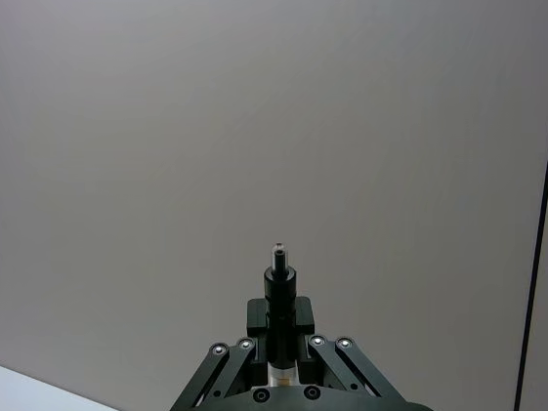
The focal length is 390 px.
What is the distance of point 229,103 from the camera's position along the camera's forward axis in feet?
1.32

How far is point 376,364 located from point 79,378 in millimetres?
408

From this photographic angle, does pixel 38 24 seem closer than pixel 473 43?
No

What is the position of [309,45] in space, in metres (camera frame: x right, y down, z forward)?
(0.034, -0.153, 0.364)

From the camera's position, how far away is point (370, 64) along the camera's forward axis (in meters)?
0.35

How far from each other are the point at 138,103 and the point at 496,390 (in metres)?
0.46

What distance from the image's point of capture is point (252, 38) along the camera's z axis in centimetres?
38.3

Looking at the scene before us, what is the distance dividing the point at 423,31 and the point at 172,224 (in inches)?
12.73

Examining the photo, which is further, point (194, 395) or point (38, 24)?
point (38, 24)

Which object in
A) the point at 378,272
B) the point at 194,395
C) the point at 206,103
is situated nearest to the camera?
the point at 194,395

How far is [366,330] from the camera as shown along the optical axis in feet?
1.23

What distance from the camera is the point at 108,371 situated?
0.51 m

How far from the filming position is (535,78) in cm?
30.3

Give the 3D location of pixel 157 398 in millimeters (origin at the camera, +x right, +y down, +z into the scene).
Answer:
(-145, 242, 482)

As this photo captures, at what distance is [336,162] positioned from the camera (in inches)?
14.48

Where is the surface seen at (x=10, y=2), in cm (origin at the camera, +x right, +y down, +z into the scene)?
(-35.3, -27.2, 49.9)

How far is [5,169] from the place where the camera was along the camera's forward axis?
1.770ft

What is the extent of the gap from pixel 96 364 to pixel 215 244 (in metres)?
0.26

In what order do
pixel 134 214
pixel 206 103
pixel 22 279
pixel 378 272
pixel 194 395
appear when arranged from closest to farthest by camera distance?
pixel 194 395 → pixel 378 272 → pixel 206 103 → pixel 134 214 → pixel 22 279

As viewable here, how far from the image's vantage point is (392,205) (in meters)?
0.35

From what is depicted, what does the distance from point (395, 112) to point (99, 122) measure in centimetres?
34.9

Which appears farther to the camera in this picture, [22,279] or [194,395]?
[22,279]

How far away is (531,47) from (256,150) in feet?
0.83
